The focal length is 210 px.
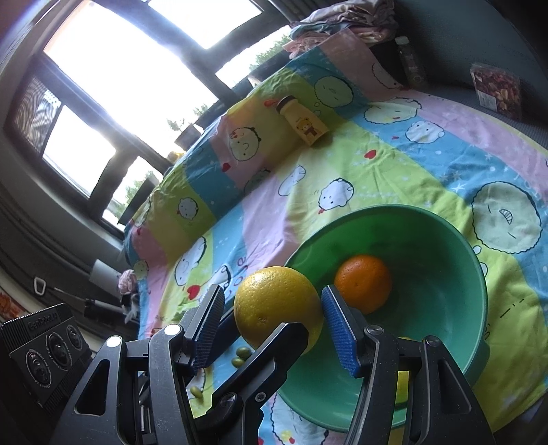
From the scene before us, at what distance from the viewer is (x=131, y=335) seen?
1.490 meters

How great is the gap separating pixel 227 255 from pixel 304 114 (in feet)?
1.241

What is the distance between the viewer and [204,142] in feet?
1.901

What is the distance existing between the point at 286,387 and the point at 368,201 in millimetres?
268

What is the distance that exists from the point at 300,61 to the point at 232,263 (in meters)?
0.585

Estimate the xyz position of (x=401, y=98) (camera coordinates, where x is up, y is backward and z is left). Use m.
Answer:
(0.356, -0.390, -0.336)

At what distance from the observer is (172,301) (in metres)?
0.536

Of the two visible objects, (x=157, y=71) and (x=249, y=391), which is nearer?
(x=249, y=391)

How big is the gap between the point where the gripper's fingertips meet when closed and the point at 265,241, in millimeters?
272

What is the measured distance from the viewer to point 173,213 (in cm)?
64.5

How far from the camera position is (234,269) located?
1.355 ft

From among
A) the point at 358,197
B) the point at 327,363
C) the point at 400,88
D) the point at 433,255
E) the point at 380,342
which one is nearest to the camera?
the point at 380,342

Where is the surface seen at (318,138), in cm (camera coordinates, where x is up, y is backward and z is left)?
(24.5, -49.1, -11.7)

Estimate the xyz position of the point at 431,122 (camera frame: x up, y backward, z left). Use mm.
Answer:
(222, -284, -314)

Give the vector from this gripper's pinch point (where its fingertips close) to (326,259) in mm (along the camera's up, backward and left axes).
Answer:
(7, -115, -62)

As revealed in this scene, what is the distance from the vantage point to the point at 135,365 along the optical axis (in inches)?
2.19

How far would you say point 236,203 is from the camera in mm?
581

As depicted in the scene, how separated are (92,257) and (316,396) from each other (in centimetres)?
164.0

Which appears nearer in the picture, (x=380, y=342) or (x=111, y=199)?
(x=380, y=342)

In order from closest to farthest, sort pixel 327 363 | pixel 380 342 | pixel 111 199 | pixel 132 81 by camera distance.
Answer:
pixel 380 342 < pixel 327 363 < pixel 132 81 < pixel 111 199

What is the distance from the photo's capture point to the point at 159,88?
912mm

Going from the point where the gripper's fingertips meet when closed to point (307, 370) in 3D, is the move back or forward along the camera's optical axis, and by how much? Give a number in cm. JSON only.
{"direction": "forward", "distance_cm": 4.9}

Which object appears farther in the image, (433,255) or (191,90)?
(191,90)

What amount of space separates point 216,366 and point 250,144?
1.737ft

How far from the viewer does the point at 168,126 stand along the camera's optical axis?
1.109 m

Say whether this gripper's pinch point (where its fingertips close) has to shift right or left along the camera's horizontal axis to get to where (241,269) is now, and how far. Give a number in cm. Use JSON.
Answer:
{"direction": "left", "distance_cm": 6.1}

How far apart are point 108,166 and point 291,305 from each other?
1465mm
